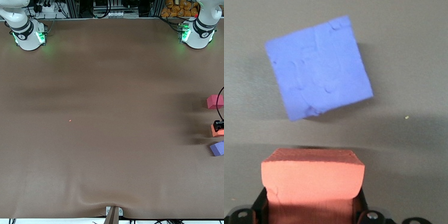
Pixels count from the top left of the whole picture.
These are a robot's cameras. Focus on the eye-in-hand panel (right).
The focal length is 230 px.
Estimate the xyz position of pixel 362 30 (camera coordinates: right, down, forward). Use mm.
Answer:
(24, -75, 218)

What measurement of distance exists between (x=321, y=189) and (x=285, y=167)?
0.95 inches

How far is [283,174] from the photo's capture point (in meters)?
0.130

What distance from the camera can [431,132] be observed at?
0.729 ft

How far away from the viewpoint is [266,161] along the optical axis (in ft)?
0.435

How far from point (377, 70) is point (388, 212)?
133mm

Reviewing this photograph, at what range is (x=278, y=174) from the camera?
130 mm

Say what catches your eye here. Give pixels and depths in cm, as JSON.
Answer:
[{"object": "purple-blue cube", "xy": [318, 68], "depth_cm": 16.0}, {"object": "orange block", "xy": [312, 176], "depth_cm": 13.2}]

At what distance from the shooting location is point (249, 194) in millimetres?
218

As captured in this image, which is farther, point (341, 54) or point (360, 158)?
point (360, 158)

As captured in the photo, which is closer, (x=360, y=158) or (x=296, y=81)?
(x=296, y=81)

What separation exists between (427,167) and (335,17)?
166 millimetres

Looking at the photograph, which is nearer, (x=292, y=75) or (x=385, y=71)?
(x=292, y=75)

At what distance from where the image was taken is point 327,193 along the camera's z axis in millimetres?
133

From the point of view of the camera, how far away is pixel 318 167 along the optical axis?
132 mm

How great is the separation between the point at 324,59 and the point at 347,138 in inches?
3.43

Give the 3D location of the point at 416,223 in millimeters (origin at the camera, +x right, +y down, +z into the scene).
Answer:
(37, 52, 107)

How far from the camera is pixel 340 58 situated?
0.161 m
